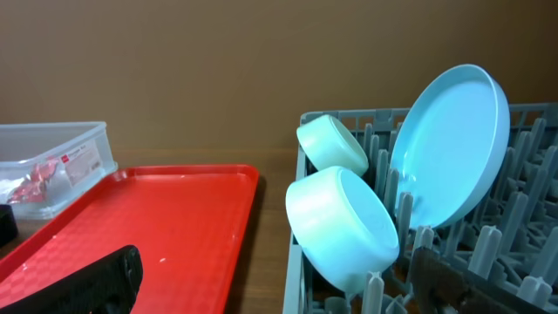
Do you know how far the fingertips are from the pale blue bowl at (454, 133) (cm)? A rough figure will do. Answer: ~30 cm
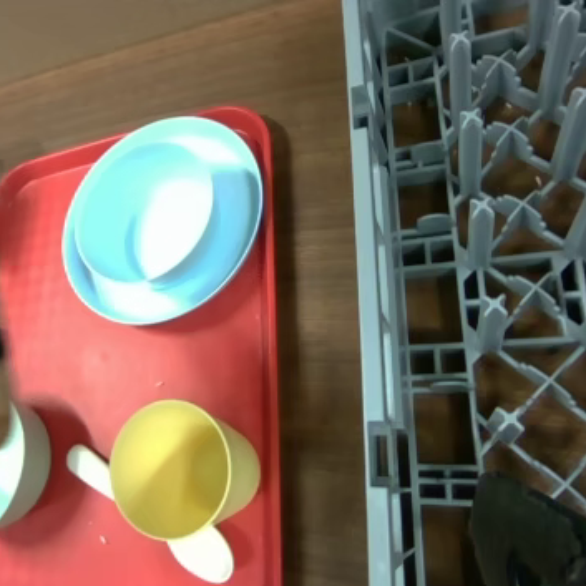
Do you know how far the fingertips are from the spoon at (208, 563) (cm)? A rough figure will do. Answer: ~29 cm
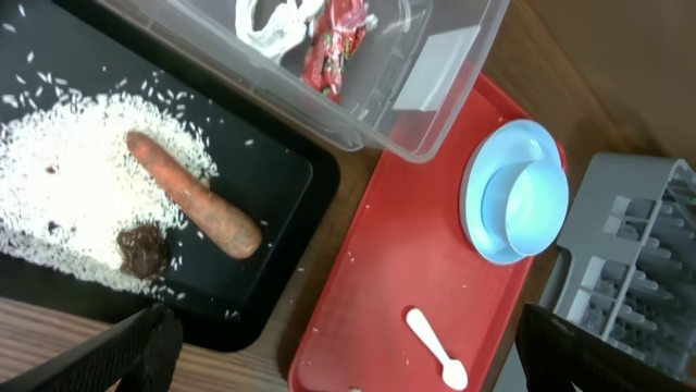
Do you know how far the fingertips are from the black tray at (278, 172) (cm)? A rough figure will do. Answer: ~24 cm
